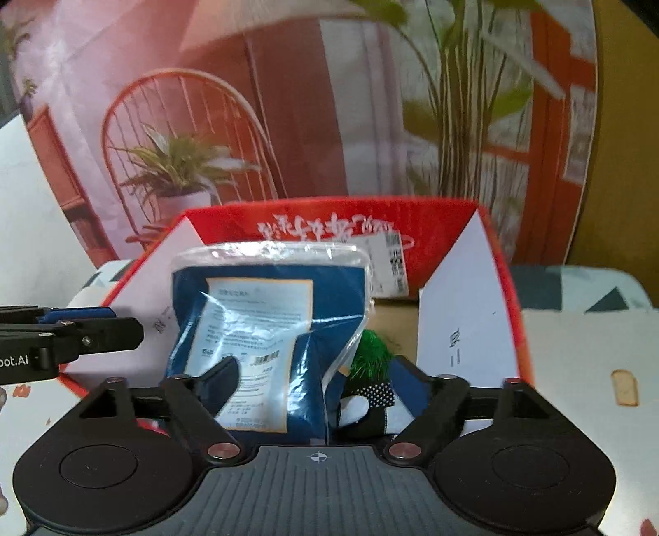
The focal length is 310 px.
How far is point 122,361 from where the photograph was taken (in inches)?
8.61

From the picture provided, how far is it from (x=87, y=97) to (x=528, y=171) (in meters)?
0.827

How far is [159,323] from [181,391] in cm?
22.7

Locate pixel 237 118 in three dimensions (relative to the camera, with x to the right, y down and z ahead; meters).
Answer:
(-0.126, -0.268, 0.424)

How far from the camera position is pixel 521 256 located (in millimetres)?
441

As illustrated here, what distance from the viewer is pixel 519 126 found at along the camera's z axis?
315 mm

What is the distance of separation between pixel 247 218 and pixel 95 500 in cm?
29.4

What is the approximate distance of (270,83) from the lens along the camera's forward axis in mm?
373

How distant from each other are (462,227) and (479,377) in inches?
5.74

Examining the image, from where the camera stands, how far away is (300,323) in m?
0.227

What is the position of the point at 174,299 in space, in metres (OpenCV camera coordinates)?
(-0.127, 0.010, 0.253)

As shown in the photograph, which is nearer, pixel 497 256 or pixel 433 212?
pixel 497 256

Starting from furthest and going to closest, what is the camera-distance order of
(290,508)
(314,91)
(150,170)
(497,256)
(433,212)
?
1. (150,170)
2. (314,91)
3. (433,212)
4. (497,256)
5. (290,508)

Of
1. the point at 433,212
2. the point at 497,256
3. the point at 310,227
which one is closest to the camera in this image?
the point at 497,256

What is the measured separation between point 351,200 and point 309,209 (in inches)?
1.61

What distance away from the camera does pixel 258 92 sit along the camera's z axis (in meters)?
0.387

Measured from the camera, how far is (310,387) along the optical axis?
7.42 inches

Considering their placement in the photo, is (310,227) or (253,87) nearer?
(310,227)

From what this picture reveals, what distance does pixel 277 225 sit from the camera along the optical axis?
30.2 centimetres

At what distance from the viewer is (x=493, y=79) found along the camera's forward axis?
285 millimetres

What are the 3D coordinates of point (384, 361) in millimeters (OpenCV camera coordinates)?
(61, 66, 268)

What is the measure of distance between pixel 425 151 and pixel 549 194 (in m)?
0.213

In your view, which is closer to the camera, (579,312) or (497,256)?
(497,256)
